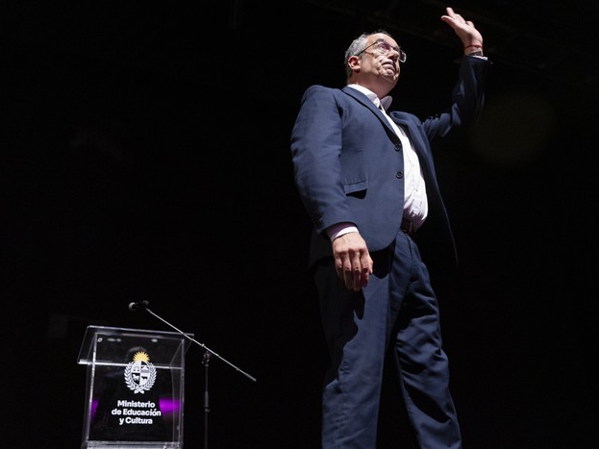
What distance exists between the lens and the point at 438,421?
4.89 feet

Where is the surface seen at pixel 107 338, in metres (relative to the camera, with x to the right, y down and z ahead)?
(-0.76, 0.45, 2.57)

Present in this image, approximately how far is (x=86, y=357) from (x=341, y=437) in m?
1.62

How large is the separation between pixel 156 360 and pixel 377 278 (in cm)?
139

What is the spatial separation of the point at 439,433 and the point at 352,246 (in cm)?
47

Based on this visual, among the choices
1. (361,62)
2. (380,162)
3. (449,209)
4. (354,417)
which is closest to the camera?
(354,417)

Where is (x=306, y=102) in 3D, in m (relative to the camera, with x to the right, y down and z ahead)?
(0.02, -0.34, 1.78)

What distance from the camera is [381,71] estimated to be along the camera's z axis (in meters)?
1.97

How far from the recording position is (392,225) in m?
1.58

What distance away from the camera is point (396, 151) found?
173cm

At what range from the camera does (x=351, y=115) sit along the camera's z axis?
177cm

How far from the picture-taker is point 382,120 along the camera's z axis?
179cm

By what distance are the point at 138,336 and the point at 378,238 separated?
142 cm

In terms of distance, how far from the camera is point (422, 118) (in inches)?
174

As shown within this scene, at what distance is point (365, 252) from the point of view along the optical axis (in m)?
1.44

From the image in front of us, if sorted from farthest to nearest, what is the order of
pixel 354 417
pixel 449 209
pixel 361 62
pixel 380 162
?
pixel 449 209, pixel 361 62, pixel 380 162, pixel 354 417

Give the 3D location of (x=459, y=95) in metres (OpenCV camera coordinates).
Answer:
(0.51, -0.41, 2.08)

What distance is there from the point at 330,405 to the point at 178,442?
125 centimetres

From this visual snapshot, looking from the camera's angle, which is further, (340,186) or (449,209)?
(449,209)

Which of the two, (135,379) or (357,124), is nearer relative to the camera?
(357,124)

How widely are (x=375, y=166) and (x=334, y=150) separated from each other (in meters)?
0.13

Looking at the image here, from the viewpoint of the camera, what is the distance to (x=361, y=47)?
80.3 inches

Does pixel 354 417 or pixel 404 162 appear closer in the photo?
pixel 354 417
